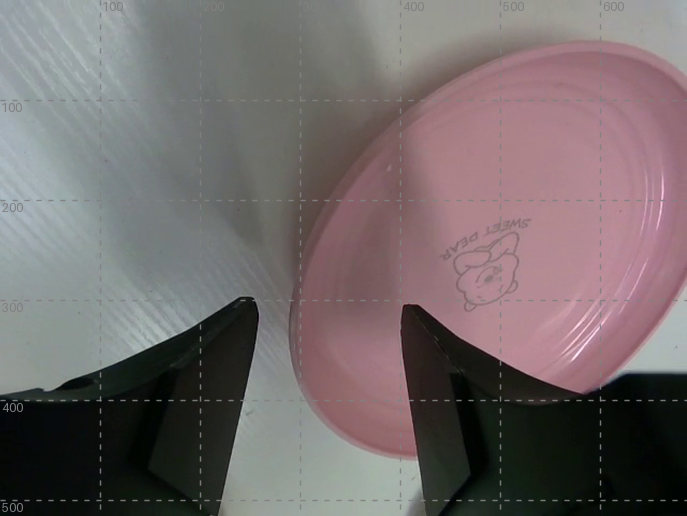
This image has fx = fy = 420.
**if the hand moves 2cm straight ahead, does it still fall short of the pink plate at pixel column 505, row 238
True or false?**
True.

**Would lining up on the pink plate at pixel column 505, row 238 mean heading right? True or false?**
True.

